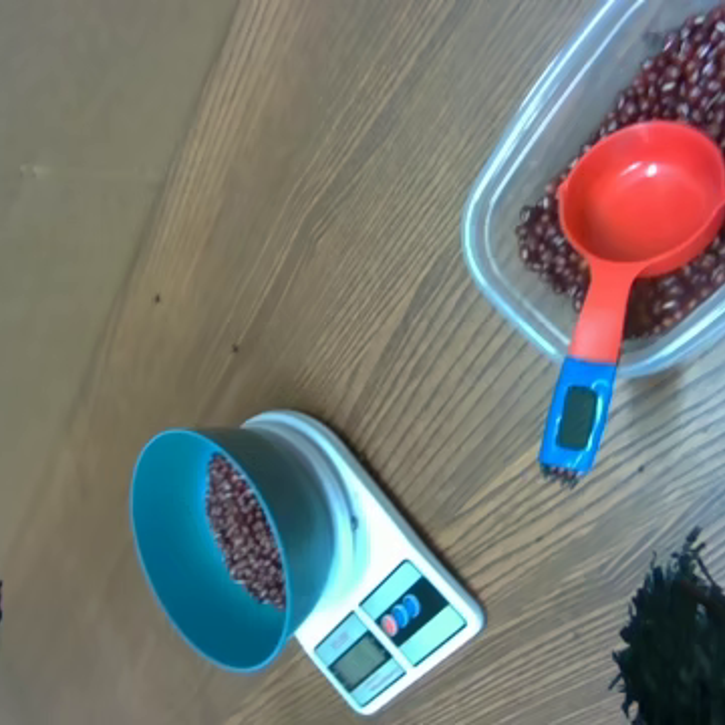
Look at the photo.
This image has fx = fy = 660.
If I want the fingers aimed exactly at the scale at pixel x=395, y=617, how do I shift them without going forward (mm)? It needs 49 mm right and 274 mm down.
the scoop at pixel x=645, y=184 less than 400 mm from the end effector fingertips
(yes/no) Yes
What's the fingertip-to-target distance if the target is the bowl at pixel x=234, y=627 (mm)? About 420 mm straight-line.
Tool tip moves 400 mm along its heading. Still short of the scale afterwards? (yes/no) No
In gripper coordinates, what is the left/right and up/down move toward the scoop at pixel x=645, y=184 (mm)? Move the gripper 142 mm right and 22 mm up.
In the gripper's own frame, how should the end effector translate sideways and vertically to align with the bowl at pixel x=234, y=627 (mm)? The alignment correction needed for the bowl at pixel x=234, y=627 in the end effector's frame is 65 mm left and 305 mm down.
